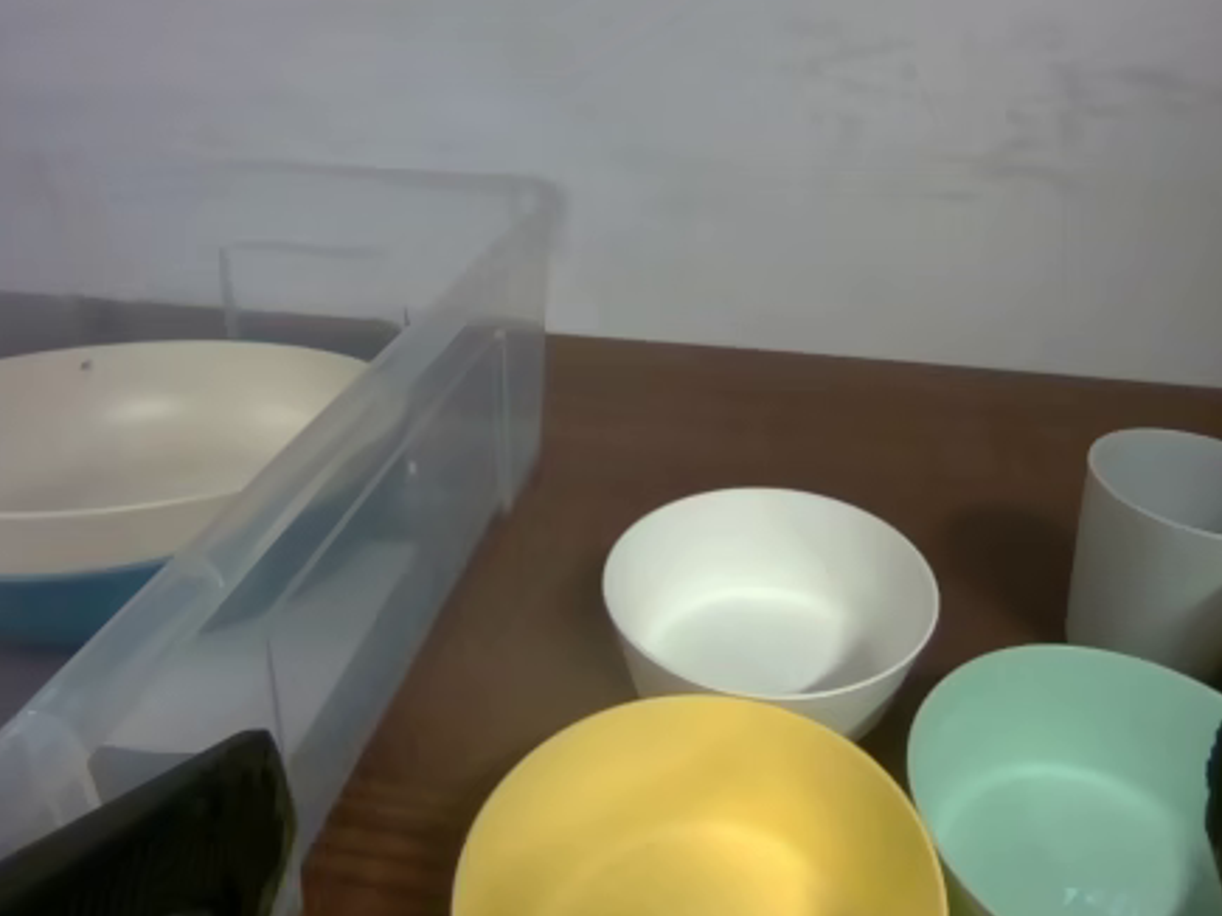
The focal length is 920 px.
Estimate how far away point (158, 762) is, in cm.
17.9
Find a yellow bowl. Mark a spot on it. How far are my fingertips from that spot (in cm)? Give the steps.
Where the fingertips would meet: at (725, 781), depth ~ 9.5 cm
Yellow bowl: at (695, 830), depth ~ 27.9 cm
Ahead = object depth - fingertip depth = 27.9 - 9.5 = 18.4 cm
Right of the fingertips ~ -1.0 cm
Down from the fingertips ~ 8.3 cm
Distance = sqrt(ahead**2 + right**2 + down**2) = sqrt(18.4**2 + (-1.0)**2 + 8.3**2) = 20.2 cm
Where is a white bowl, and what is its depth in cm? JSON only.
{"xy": [771, 588], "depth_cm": 38.1}
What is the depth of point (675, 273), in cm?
60.4
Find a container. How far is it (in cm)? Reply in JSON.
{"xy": [358, 262], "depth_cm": 46.1}
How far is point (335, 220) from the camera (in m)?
0.452
